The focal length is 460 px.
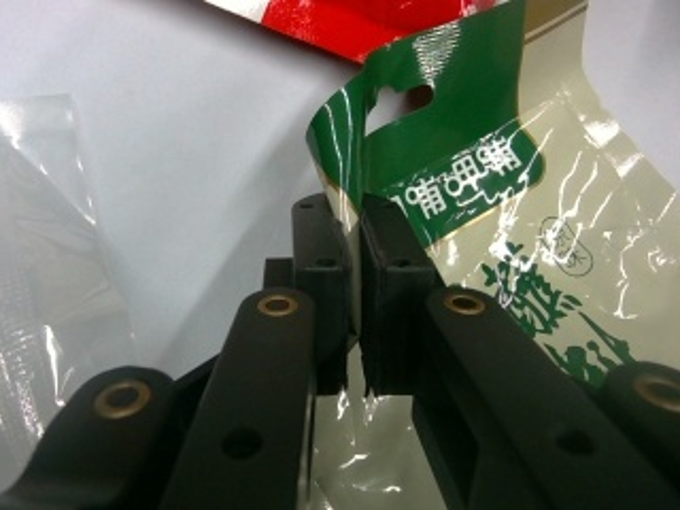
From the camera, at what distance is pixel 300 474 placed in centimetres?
4.8

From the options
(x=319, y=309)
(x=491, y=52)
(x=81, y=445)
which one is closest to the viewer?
(x=81, y=445)

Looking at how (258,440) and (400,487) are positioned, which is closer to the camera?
(258,440)

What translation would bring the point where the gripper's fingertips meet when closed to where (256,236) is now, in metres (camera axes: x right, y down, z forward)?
(-0.019, 0.000, 0.003)

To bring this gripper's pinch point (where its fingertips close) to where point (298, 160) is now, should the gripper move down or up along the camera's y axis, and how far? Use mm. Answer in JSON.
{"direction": "up", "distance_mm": 20}

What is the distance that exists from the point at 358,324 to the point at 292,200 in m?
0.040

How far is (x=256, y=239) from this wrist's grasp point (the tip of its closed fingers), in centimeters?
1.9

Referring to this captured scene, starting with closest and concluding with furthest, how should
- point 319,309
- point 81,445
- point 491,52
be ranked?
point 81,445 < point 319,309 < point 491,52

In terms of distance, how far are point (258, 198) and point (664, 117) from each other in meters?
0.129

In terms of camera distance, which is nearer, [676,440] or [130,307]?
[676,440]

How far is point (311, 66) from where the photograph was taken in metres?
0.126

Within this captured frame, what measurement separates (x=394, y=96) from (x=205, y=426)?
0.324 ft

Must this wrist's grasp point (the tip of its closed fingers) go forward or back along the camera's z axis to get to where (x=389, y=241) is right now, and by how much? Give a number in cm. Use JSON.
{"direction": "back", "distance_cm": 2.3}

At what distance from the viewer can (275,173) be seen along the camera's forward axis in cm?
11.6

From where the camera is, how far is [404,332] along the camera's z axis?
0.081m

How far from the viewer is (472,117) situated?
10.7 cm

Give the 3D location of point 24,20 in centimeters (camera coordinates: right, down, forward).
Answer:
(-8.0, -6.0, 11.1)

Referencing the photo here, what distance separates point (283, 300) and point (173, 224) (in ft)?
0.151

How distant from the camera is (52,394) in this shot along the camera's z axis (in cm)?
9.3

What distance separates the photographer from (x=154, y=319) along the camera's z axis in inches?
3.98

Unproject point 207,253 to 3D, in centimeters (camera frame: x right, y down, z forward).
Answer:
(-3.1, 0.0, 10.7)

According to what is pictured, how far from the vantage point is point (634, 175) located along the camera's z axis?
136 millimetres

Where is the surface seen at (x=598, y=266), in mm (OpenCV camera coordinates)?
(68, 3, 125)

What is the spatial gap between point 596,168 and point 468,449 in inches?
3.51

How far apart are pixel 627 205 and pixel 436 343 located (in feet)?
0.308

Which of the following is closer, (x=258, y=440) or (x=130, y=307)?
(x=258, y=440)

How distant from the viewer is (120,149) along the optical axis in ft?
0.357
